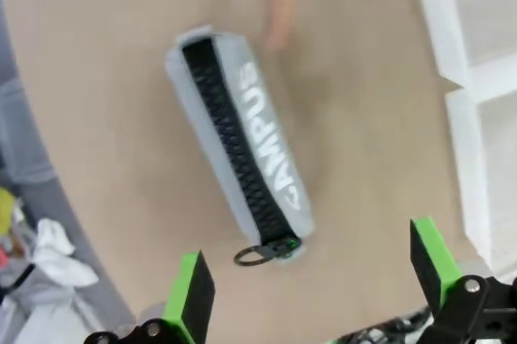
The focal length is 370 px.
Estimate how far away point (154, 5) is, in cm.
32.7
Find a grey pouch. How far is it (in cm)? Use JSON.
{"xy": [212, 68], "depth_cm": 27.1}
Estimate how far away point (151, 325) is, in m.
0.099
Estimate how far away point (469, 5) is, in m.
0.365
